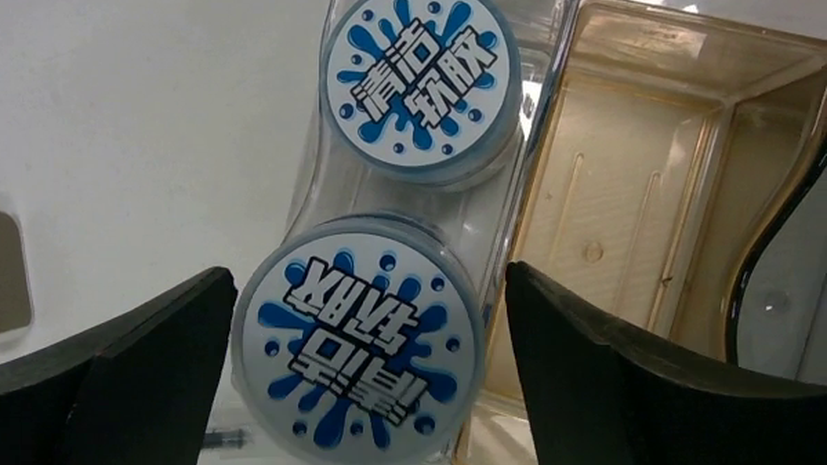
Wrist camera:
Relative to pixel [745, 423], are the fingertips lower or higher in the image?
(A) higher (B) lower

A

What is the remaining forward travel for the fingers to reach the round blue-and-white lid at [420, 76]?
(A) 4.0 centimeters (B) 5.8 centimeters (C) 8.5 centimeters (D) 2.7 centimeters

B

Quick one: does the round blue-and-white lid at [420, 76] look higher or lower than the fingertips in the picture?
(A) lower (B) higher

B

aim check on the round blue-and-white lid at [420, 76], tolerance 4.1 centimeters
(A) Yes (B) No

A

